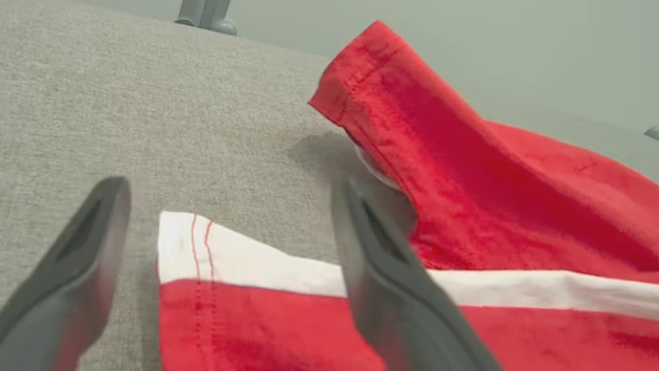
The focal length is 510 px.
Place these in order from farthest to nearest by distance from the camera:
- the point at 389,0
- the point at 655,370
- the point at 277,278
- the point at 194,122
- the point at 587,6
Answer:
the point at 587,6
the point at 389,0
the point at 194,122
the point at 655,370
the point at 277,278

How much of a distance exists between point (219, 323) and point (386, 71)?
14.1cm

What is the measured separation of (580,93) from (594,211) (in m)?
0.90

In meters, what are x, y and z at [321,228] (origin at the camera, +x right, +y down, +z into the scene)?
(-0.004, 0.020, 0.241)

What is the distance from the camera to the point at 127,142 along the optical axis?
228mm

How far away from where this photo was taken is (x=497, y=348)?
7.42 inches

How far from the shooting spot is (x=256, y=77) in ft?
1.11

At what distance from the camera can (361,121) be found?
24.5 centimetres

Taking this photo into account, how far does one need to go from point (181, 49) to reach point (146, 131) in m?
0.11

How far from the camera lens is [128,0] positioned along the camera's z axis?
0.63 m

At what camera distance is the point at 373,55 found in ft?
0.78

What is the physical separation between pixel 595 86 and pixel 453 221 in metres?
0.94

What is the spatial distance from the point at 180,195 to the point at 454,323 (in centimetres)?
16.1

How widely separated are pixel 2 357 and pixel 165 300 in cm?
8.8

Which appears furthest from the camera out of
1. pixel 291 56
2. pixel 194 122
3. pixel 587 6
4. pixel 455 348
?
pixel 587 6

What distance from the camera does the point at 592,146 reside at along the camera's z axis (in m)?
0.50

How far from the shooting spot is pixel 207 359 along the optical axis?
145 mm

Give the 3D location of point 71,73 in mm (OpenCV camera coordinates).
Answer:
(-136, -60, 249)

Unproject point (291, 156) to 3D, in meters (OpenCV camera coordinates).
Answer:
(-0.020, -0.016, 0.275)

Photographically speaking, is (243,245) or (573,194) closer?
(243,245)

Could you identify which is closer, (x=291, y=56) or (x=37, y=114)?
(x=37, y=114)

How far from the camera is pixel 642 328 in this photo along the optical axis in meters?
0.21

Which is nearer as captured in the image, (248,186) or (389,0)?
(248,186)
